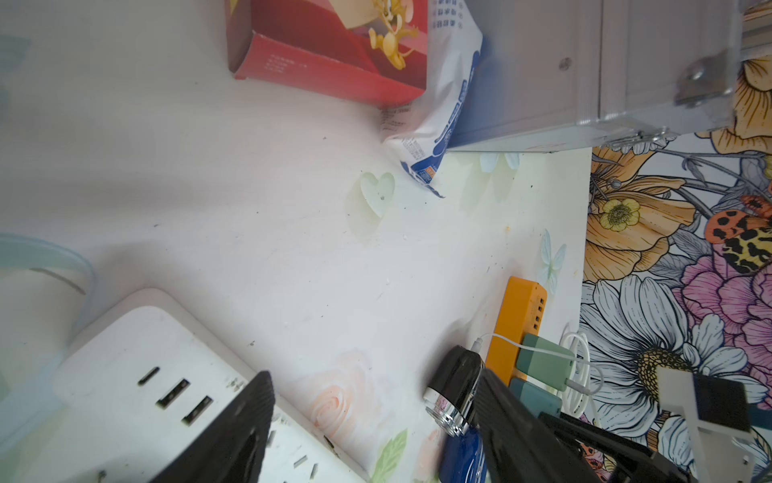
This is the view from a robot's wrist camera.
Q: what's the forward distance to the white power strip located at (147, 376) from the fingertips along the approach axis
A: I'd say 1.3 centimeters.
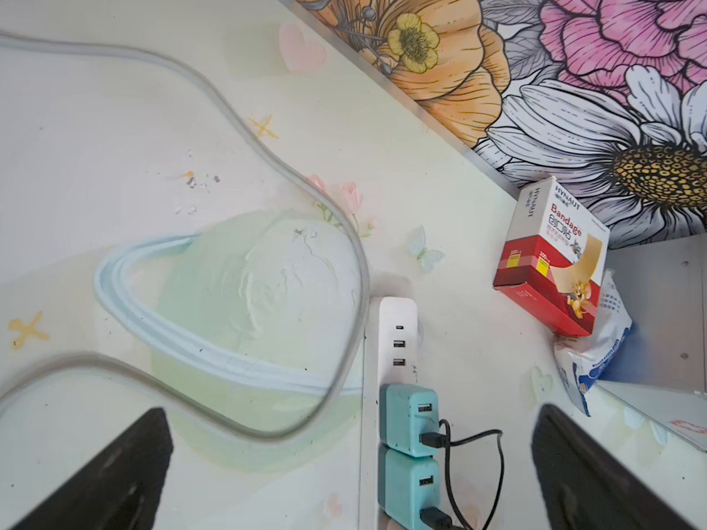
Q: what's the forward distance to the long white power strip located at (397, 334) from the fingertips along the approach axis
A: I'd say 19.3 centimeters.
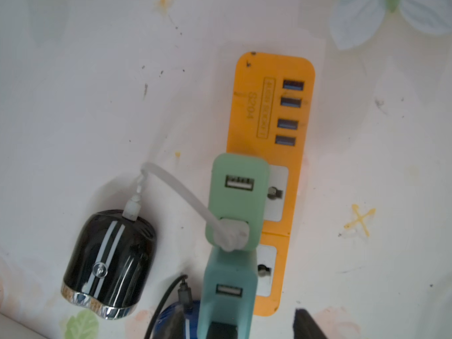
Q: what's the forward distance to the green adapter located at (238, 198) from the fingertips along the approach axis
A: I'd say 4.2 centimeters.
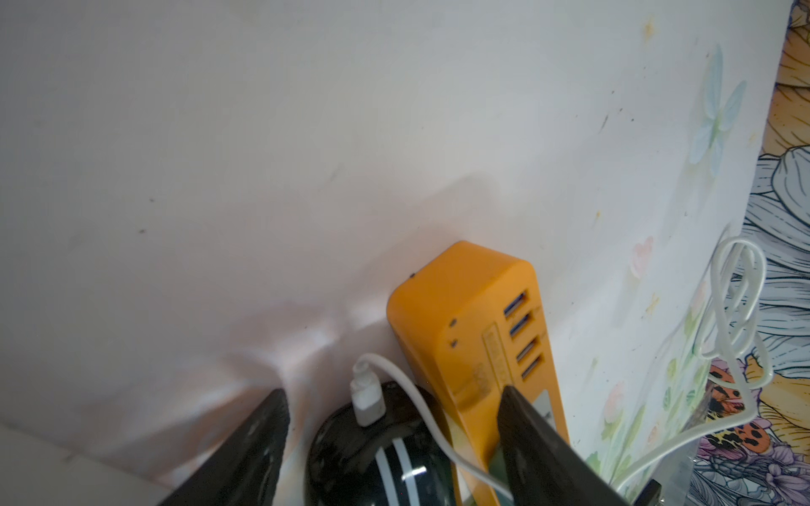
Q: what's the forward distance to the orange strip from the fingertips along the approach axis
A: I'd say 1.2 centimeters.
